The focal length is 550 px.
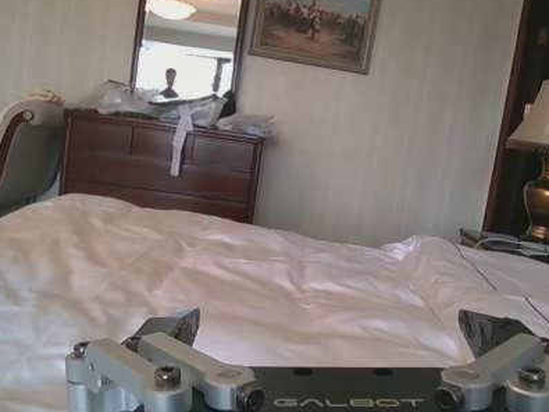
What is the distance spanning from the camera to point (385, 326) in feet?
3.096

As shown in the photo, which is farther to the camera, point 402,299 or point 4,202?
point 4,202

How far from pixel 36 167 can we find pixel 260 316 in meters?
2.851

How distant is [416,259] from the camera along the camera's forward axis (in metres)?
1.539

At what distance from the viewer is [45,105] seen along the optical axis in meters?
3.062

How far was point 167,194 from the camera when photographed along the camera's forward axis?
10.709 ft

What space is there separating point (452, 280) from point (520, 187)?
104.48 inches

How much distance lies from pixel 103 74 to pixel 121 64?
0.138 metres

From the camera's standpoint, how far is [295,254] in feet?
4.933

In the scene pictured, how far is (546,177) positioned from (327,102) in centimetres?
164.5

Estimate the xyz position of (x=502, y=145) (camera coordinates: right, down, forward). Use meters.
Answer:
(1.537, -0.408, 3.574)

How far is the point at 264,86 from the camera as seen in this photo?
365.3 centimetres

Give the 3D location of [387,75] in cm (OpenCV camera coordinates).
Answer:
(76.3, -88.1, 362.9)

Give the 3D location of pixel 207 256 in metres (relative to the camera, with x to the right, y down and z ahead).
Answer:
(-0.157, 0.120, 1.307)

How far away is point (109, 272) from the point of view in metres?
1.064

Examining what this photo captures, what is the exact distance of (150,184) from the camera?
10.688 ft

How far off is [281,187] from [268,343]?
2933 mm

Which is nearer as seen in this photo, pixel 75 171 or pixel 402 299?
pixel 402 299

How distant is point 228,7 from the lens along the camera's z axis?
11.645 feet

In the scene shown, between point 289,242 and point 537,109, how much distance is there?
1.459 metres

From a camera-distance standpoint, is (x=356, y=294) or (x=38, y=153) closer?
(x=356, y=294)
